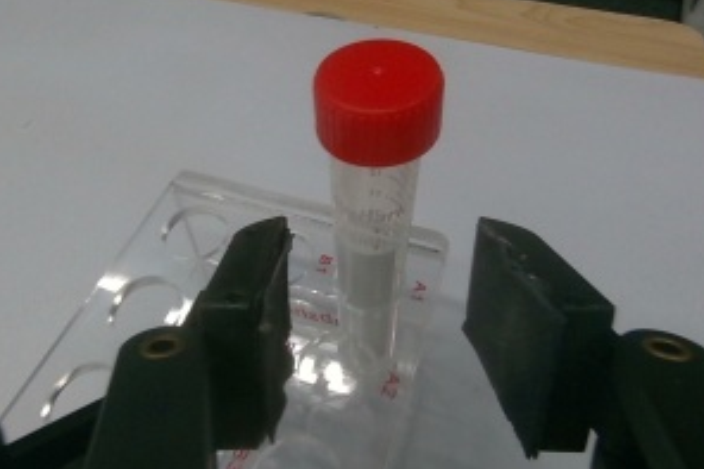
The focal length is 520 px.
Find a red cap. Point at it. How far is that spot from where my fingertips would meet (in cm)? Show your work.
Where the fingertips would meet: pixel (370, 263), depth: about 11.2 cm
Red cap: pixel (376, 82), depth: about 7.9 cm
Ahead = object depth - fingertip depth = 7.9 - 11.2 = -3.3 cm
Right of the fingertips: about -0.2 cm
Down from the fingertips: about -3.0 cm
Total distance = sqrt(ahead^2 + right^2 + down^2) = sqrt((-3.3)^2 + (-0.2)^2 + (-3.0)^2) = 4.5 cm
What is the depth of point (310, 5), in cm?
37.4
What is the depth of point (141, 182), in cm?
24.5
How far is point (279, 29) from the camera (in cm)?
32.3
